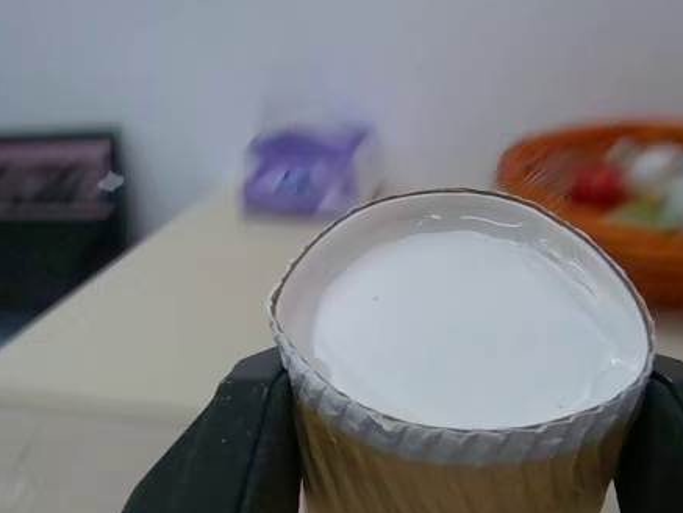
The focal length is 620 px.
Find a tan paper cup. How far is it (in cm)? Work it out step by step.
Location: (464, 343)
Edge pixels: (306, 461), (635, 409)
Apparent span = √((635 - 306)² + (461 - 409)²) = 333 px
Physical span ≈ 4.5 cm
Depth = focal length · physical span / apparent span = 620 · 4.5 / 333 = 8.4 cm
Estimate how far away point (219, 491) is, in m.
0.063
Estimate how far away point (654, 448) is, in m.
0.080
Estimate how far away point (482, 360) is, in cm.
8.5
